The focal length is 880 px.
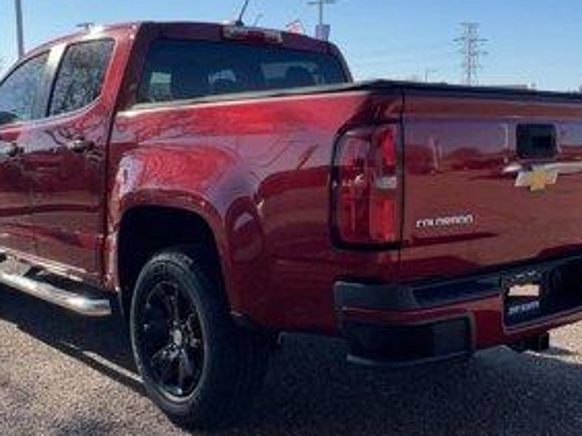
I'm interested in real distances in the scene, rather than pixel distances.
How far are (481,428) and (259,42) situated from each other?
8.44 feet

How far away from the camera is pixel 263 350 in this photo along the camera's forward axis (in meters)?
4.01

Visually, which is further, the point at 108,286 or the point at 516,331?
the point at 108,286

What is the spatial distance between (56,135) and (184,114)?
55.9 inches

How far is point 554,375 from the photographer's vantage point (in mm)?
5004

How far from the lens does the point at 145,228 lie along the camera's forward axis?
4511mm

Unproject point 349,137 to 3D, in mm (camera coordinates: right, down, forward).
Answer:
(215, -292, 3193)

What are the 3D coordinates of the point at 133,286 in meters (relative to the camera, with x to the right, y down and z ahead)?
(-0.82, 0.35, 4.57)

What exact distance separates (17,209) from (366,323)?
3256mm

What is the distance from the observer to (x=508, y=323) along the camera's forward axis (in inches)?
143

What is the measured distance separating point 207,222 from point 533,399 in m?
2.04

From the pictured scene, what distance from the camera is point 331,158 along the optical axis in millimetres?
3237

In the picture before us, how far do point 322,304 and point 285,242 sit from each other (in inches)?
11.3

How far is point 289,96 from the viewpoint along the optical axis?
3443 mm

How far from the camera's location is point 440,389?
477cm

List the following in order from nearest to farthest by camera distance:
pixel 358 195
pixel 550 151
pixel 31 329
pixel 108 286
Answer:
1. pixel 358 195
2. pixel 550 151
3. pixel 108 286
4. pixel 31 329

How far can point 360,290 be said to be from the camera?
3.24m

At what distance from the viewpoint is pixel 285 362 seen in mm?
5307

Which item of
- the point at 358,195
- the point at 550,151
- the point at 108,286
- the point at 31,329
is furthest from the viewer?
the point at 31,329

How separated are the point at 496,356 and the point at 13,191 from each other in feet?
10.7

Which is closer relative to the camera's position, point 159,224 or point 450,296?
point 450,296

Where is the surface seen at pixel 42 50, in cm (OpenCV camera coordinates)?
(-163, -110, 583)
